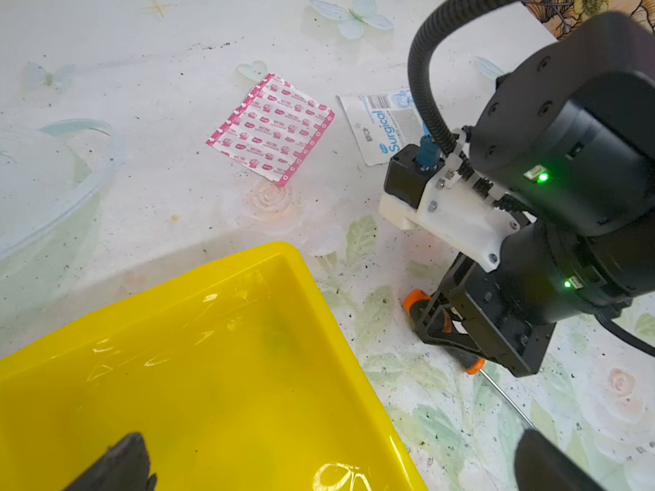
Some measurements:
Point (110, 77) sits 0.373 meters from the camera.
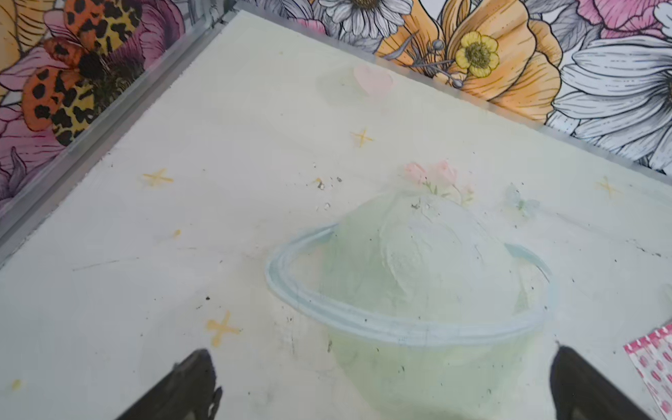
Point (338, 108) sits 0.390 meters from the camera.
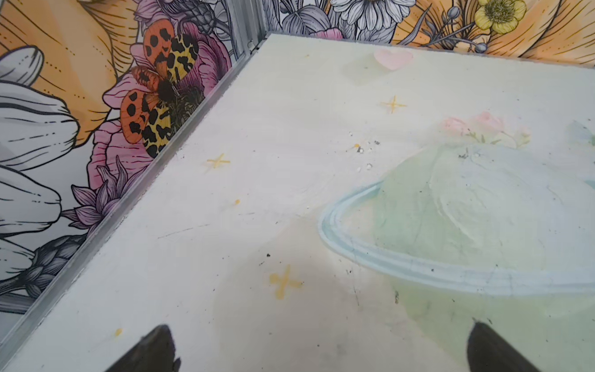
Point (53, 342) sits 0.214 meters from the camera.
